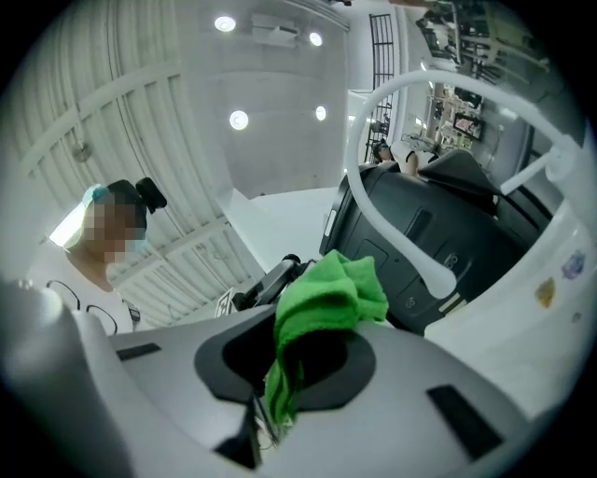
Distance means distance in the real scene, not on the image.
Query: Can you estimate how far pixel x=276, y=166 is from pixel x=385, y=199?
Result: 4.65m
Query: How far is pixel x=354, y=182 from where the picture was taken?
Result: 0.15m
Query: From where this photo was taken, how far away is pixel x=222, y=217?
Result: 1.82m
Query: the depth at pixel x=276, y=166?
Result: 4.42m
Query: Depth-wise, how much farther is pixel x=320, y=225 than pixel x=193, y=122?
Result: 1.29m
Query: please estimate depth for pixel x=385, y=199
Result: 0.45m
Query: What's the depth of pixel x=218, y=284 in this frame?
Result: 2.49m
